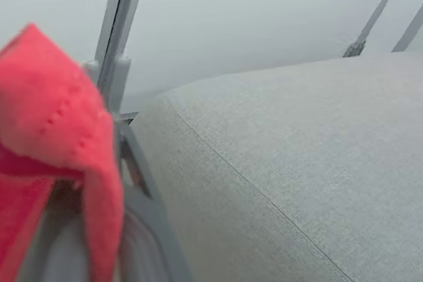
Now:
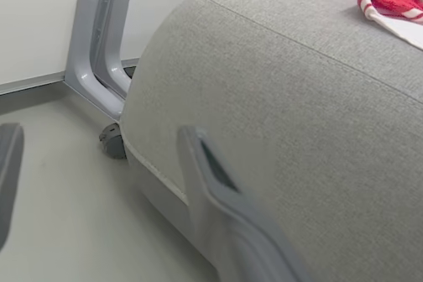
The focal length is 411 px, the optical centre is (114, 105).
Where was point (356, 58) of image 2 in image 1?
[265, 182]
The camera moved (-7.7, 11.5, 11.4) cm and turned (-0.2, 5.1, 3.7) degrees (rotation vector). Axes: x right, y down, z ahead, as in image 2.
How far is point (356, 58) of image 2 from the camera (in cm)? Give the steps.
Match in image 1: (265, 182)
Lens distortion: small
Without the rotation = (265, 182) rotated by (0.2, -5.1, -3.7) degrees = (229, 170)
Parallax in x = 229 - 356 = -127 px
Pixels from centre = 229 - 114 = 115 px
Depth = (focal length * move right - pixels from centre * move ahead) / parallax = (411 * (-7.7) - 115 * 11.4) / (-127) = (-3164.7 - 1311) / (-127) = -4475.7 / (-127) = 35.2 cm
